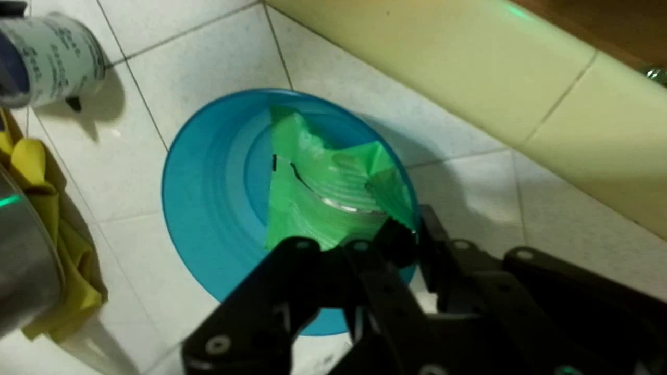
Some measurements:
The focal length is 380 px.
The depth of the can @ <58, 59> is 222 millimeters.
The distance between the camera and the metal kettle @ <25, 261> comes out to 296 millimeters.
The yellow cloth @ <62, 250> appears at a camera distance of 329 millimeters.
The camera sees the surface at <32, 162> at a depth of 298 millimeters.
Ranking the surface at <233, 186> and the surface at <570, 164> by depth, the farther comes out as the surface at <233, 186>.
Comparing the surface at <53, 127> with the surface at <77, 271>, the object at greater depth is the surface at <77, 271>.
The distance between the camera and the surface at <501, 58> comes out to 176 millimeters.
